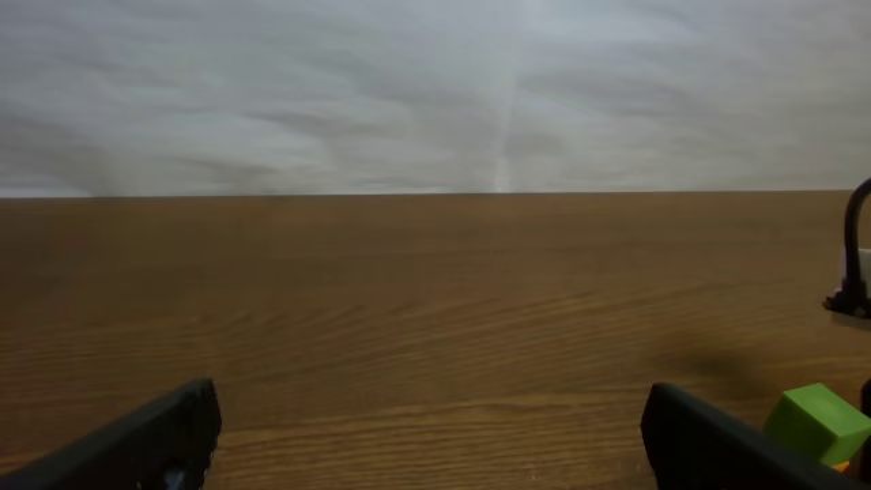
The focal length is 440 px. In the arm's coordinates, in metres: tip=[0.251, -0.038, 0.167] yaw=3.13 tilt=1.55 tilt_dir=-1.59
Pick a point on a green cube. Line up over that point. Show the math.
Green cube: at (818, 423)
Where the gripper would land: below the image
Error right in the image: about 0.192 m
Error up in the image: about 0.091 m
Image right, in the arm's axes = (cos(yaw), sin(yaw)) = (cos(3.13), sin(3.13)) = (-1.000, 0.012)
Image up, in the arm's axes = (-sin(yaw), cos(yaw)) = (-0.012, -1.000)
Move = error right * image right + error up * image up = 0.192 * (-1.000, 0.012) + 0.091 * (-0.012, -1.000) = (-0.193, -0.089) m
Target = tip + move = (0.251, -0.038) + (-0.193, -0.089) = (0.058, -0.127) m
Distance to move = sqrt((-0.193)^2 + (-0.089)^2) = 0.213 m
Lined up before the move (within 0.02 m)? 0.213 >= 0.02, so no
